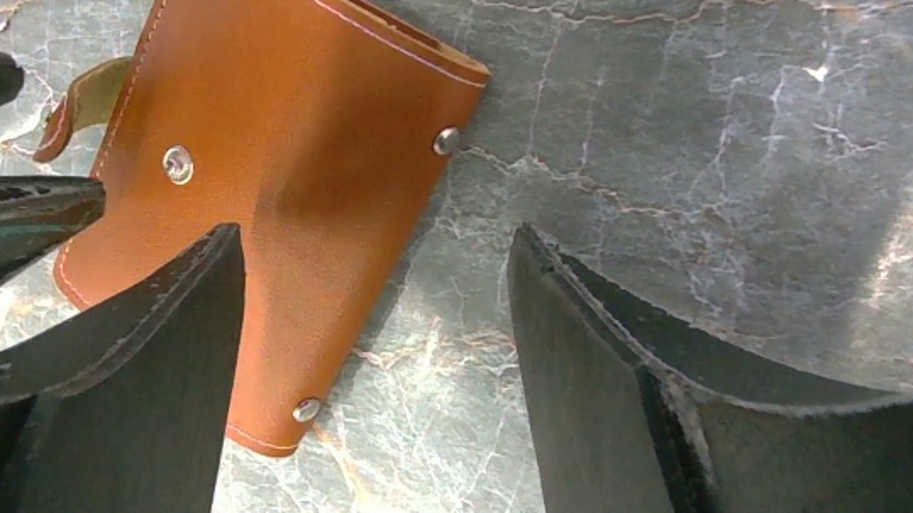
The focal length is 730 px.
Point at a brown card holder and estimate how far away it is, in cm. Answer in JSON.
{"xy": [295, 105], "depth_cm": 15.4}
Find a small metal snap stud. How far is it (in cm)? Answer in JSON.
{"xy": [175, 159], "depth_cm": 17.0}
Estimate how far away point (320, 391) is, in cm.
17.1
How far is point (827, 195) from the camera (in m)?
0.126
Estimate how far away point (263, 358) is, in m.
0.169
